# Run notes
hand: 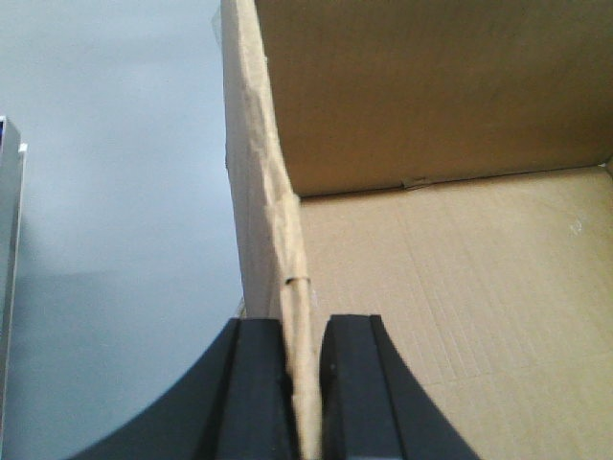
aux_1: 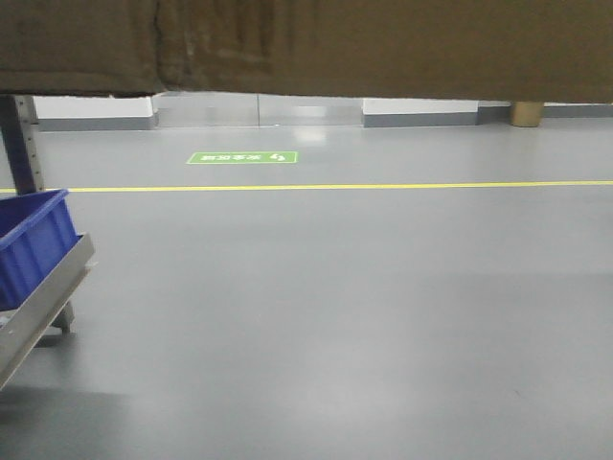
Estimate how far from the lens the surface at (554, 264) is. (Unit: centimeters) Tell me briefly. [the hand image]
Roughly 34.5cm from the viewpoint.
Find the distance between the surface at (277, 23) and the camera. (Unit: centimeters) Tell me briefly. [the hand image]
Estimated at 23.2cm.
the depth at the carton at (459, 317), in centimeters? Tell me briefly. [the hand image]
Roughly 31.4cm.
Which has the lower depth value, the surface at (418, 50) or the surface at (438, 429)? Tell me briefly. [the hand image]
Looks like the surface at (438, 429).
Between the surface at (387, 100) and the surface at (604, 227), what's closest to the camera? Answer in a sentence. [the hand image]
Pretty sure it's the surface at (387, 100).
